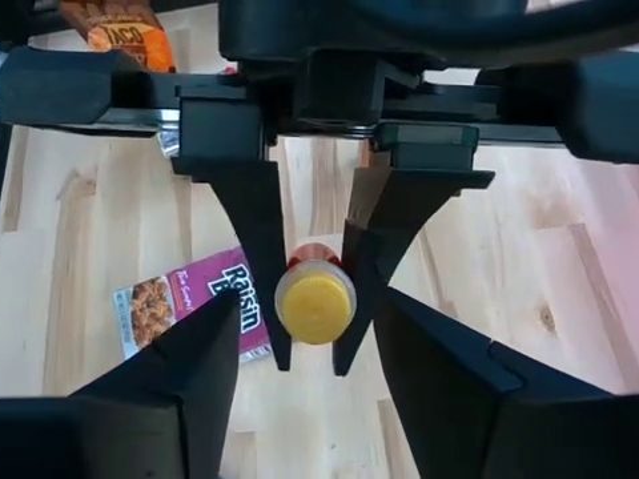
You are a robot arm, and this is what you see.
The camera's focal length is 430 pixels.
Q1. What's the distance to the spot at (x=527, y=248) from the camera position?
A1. 13.5 inches

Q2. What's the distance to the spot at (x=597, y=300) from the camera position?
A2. 12.9 inches

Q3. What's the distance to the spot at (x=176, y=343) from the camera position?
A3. 2.8 inches

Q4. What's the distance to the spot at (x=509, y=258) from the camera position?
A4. 13.4 inches

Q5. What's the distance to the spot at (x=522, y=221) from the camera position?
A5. 13.8 inches

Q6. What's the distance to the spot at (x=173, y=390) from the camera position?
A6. 2.3 inches

